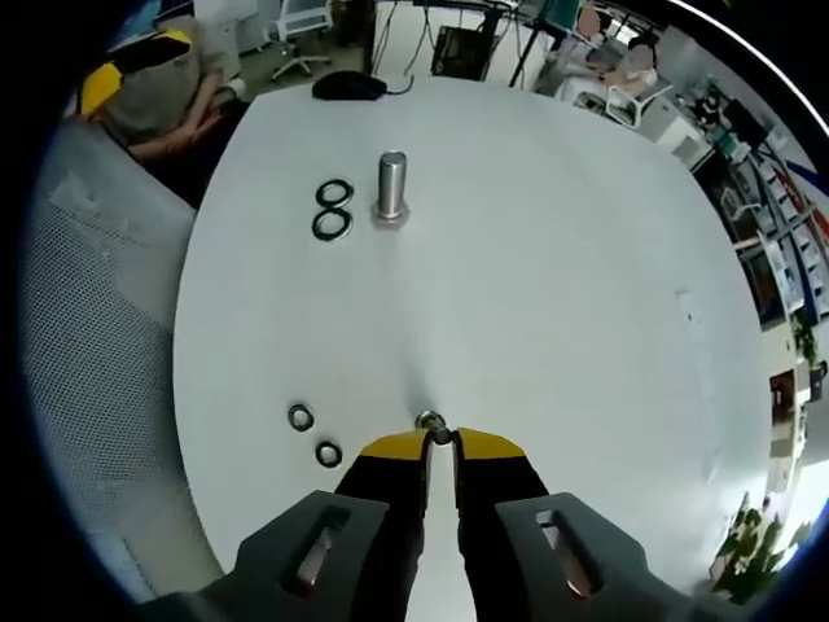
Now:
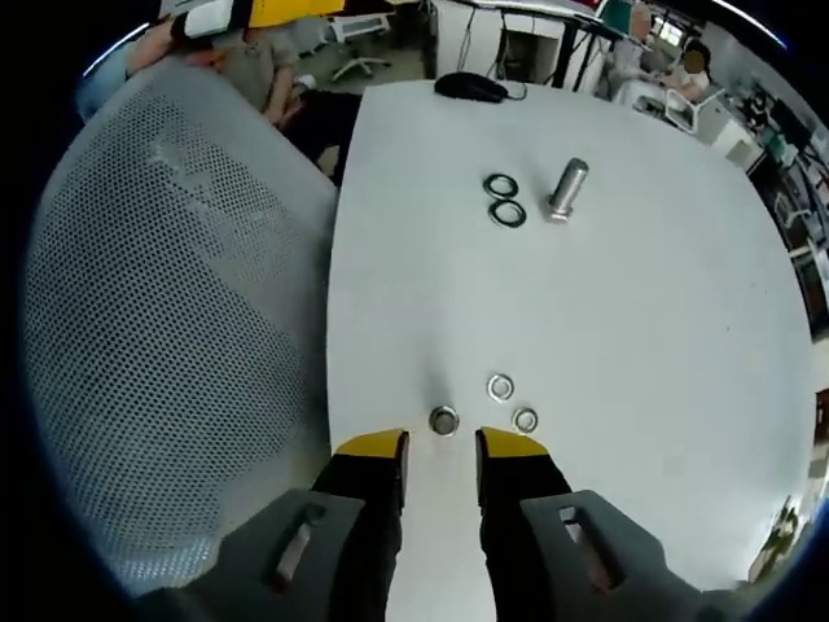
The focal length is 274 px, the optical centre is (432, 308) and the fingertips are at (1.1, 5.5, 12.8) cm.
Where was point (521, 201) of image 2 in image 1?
[349, 208]
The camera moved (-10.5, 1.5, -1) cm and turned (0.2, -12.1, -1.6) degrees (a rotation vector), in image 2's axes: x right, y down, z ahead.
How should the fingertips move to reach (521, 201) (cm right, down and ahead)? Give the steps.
Match in image 1: (349, 208)
Lens distortion: too large to triangulate
Depth ≈ 24.0 cm
Right of the camera ≈ 8.5 cm
Down from the camera ≈ -10.4 cm
Offset = (right, down, depth) - fingertips = (8.5, -10.4, 24.0) - (1.1, 5.5, 12.8) = (7.4, -15.9, 11.2) cm
Between the fingers? no
